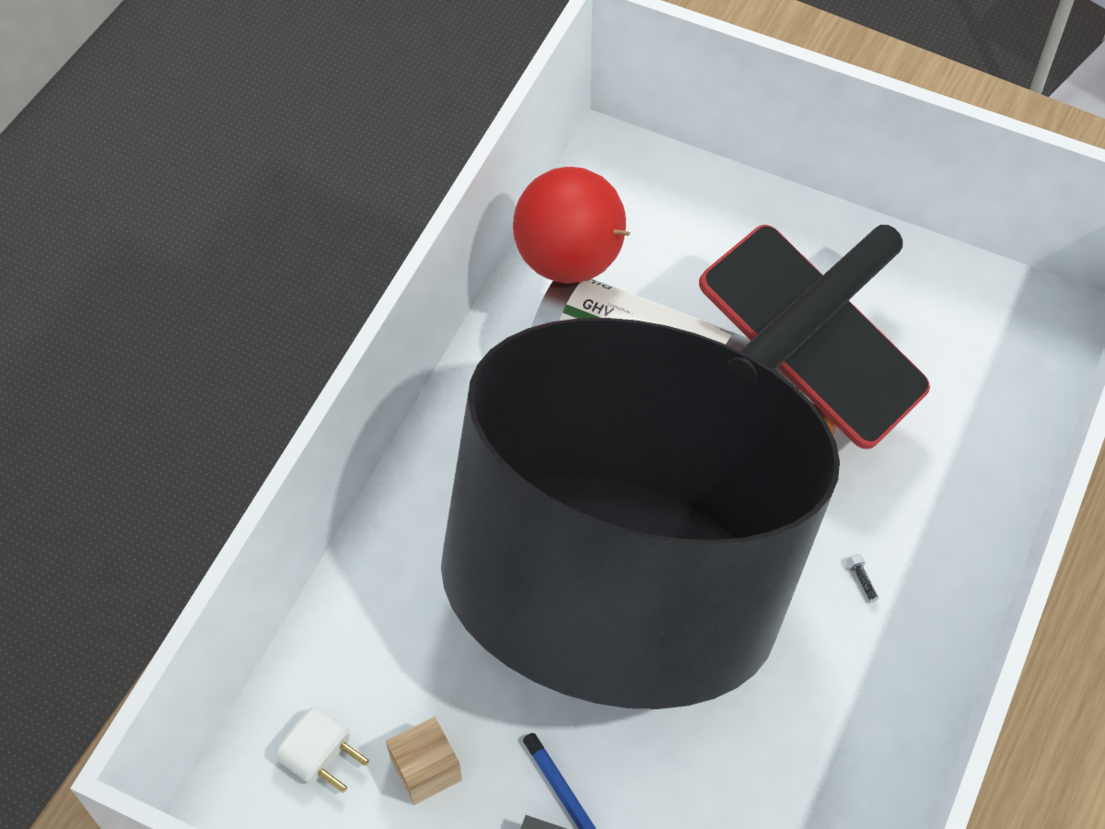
To grasp the block at [424, 760], the gripper must open about 32 mm.
Seen from the camera, the plug lies at a depth of 948 mm.
The bolt has a depth from the camera of 1011 mm.
